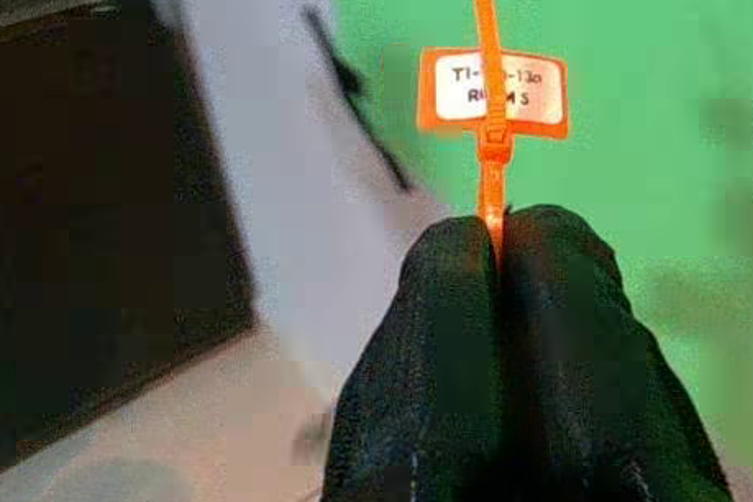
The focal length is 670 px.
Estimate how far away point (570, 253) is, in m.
0.081
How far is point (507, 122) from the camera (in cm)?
11.8
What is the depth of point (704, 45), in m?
0.178
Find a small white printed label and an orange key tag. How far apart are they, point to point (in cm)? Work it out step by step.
Small white printed label: pixel (532, 77), depth ~ 12.6 cm
Orange key tag: pixel (496, 94), depth ~ 11.9 cm
Difference in the image plane ~ 0.8 cm
Depth difference = 12.6 - 11.9 = 0.7 cm
Total distance = sqrt(difference in the image plane**2 + depth difference**2) = sqrt(0.8**2 + 0.7**2) = 1.1 cm
